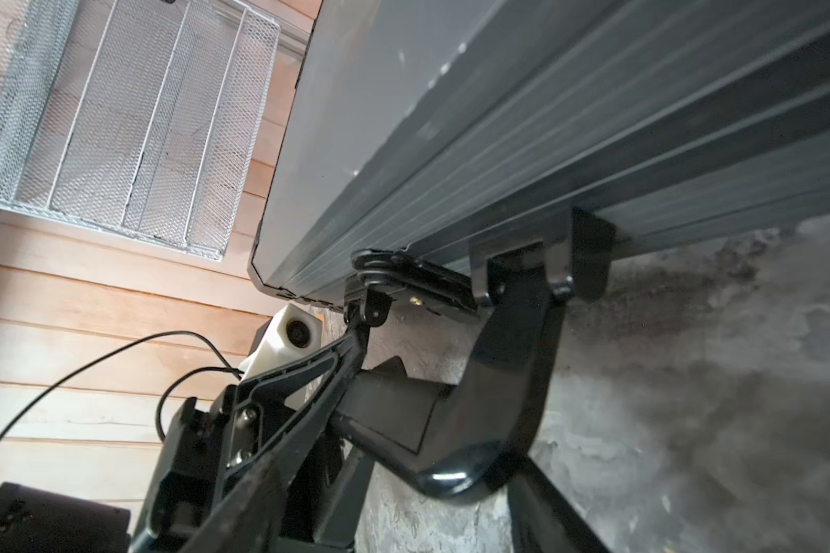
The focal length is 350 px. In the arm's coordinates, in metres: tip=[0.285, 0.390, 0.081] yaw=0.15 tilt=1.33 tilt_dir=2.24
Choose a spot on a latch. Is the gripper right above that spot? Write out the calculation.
Latch: pixel (405, 280)
Where the gripper would land: (575, 480)
Gap right in the image ≈ -0.001 m
Gap up in the image ≈ 0.057 m
Image right, in the arm's axes = (cos(yaw), sin(yaw)) = (cos(0.15), sin(0.15)) = (0.989, 0.149)
Image up, in the arm's axes = (-sin(yaw), cos(yaw)) = (-0.149, 0.989)
Move = gap right × image right + gap up × image up = -0.001 × (0.989, 0.149) + 0.057 × (-0.149, 0.989) = (-0.009, 0.056) m
Goal = tip + move = (0.285, 0.390) + (-0.009, 0.056) = (0.276, 0.446) m
Distance to move = √((-0.009)² + 0.056²) = 0.057 m
Lined up (within 0.02 m)? 0.057 ≥ 0.02, so no
